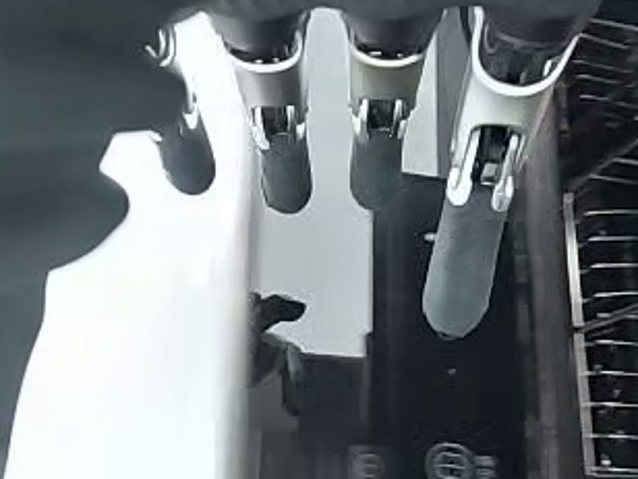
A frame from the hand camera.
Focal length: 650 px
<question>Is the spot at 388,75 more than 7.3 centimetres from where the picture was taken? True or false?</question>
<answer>true</answer>
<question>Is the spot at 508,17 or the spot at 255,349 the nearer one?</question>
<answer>the spot at 508,17</answer>
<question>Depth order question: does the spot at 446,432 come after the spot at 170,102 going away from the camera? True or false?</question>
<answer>true</answer>
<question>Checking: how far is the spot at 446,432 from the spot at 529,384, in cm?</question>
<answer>around 4.1 centimetres</answer>
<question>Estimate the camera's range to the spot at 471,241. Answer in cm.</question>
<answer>around 13.2 centimetres</answer>
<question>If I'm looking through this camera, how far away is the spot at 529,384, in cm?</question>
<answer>around 24.7 centimetres</answer>
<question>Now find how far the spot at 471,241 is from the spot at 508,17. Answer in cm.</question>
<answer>around 5.5 centimetres</answer>
